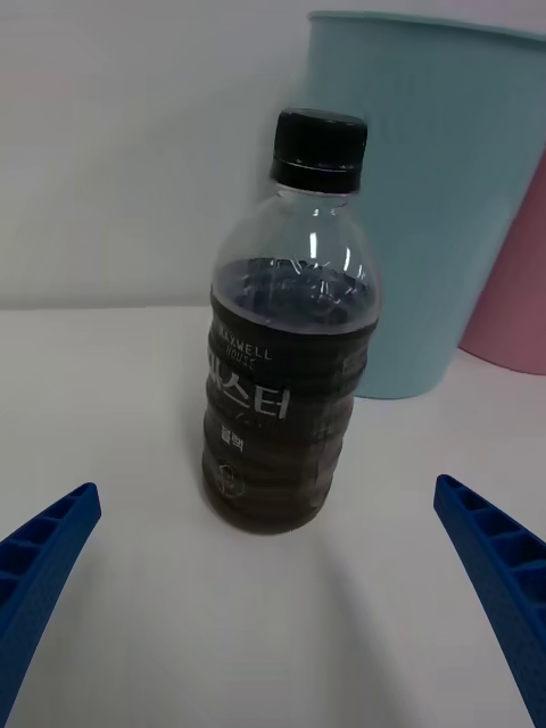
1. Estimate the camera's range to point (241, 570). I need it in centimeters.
20.6 cm or so.
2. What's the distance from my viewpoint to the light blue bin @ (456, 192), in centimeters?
Depth: 25.2 cm.
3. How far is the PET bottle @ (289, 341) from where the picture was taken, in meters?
0.158 m from the camera.
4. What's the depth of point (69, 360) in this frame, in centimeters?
33.1 cm.
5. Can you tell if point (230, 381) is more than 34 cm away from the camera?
No
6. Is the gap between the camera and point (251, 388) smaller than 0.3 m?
Yes
